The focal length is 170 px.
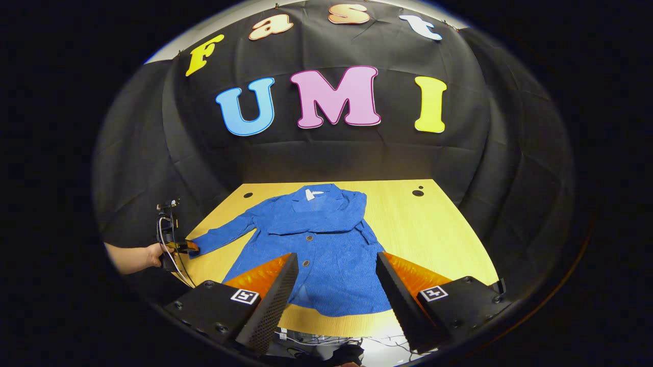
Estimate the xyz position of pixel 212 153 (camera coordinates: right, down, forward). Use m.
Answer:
(-0.711, -0.243, 0.804)

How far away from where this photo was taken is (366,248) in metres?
0.432

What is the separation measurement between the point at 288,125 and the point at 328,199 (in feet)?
1.393

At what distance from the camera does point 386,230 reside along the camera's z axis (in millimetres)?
504

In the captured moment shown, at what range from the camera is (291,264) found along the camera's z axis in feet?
0.400

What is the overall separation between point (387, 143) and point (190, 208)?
4.101 feet

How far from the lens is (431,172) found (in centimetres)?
74.6

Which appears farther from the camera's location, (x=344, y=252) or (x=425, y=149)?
(x=425, y=149)

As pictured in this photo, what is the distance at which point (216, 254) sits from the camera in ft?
1.399

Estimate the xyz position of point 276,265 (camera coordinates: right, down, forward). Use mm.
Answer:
(-43, 73, 117)

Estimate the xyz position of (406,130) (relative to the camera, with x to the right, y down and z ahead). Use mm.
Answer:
(353, -291, 633)

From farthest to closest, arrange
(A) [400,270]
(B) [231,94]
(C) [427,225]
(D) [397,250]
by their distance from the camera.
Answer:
(B) [231,94]
(C) [427,225]
(D) [397,250]
(A) [400,270]

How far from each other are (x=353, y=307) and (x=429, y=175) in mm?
791

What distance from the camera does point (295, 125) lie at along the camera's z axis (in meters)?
0.683

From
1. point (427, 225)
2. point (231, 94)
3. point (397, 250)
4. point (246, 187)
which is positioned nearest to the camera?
point (397, 250)

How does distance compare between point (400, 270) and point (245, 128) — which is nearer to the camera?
point (400, 270)

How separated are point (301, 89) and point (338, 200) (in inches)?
22.53

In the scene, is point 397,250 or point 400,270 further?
point 397,250

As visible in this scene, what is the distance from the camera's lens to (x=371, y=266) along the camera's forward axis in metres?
0.369

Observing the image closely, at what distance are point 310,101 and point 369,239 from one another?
2.107 feet

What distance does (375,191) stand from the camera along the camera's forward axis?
0.740 metres

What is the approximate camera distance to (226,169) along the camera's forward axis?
88.4 centimetres

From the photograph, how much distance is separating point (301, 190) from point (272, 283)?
71.9cm
